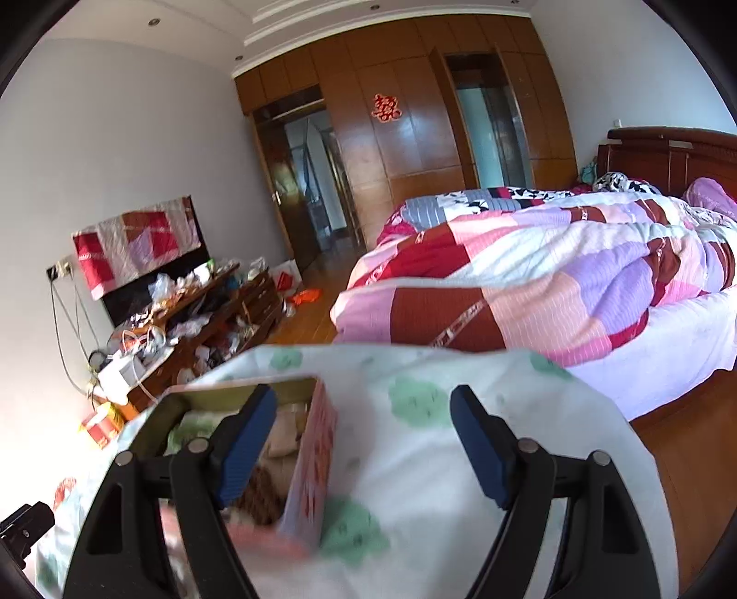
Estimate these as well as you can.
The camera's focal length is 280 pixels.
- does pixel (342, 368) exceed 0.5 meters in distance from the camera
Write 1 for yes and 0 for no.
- 0
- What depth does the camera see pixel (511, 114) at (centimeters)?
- ~207.9 centimeters.
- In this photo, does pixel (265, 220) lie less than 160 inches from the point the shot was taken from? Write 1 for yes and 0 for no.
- 1
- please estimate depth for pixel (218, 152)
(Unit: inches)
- ~81.4 inches.
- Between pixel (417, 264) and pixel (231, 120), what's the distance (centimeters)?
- ~289.4 centimeters.
